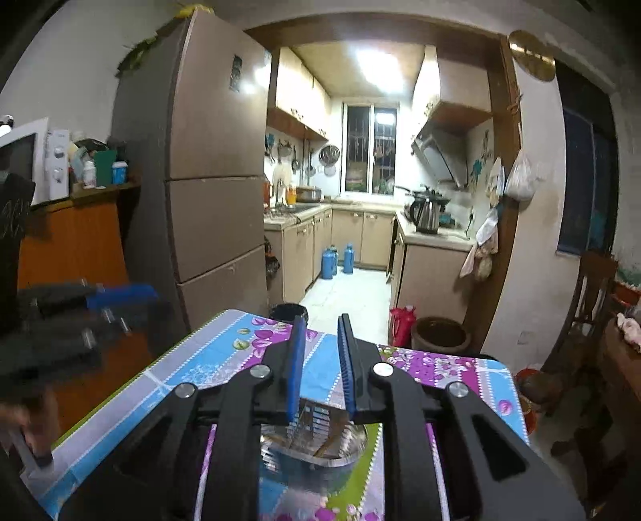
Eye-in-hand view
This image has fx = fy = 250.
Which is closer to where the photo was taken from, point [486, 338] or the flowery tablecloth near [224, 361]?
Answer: flowery tablecloth near [224, 361]
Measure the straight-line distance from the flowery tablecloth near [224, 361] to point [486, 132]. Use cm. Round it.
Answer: 191
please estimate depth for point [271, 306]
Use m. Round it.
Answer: 1.84
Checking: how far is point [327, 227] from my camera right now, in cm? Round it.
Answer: 286
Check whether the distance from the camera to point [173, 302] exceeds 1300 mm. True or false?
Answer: false
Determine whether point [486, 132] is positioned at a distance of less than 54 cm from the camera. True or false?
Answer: false
